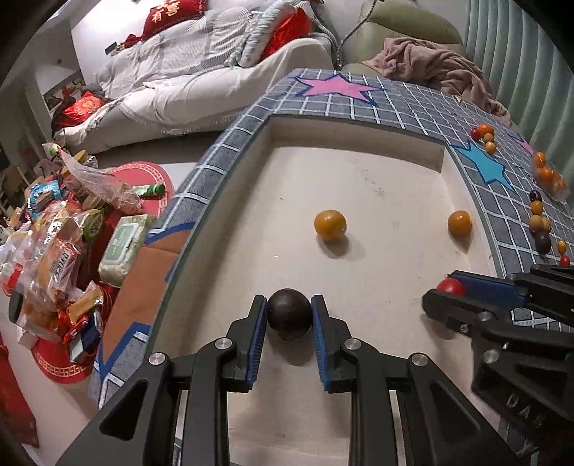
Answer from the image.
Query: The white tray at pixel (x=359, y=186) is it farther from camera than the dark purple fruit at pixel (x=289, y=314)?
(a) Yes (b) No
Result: a
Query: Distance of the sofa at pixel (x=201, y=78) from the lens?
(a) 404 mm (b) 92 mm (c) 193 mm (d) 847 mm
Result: d
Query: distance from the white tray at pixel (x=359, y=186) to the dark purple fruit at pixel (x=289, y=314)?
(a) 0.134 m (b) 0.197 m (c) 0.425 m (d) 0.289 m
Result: a
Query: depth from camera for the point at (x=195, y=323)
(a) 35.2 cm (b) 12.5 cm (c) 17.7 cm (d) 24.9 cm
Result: b
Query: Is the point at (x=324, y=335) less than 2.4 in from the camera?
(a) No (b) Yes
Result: a
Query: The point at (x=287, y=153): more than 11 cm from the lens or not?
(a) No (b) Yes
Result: b
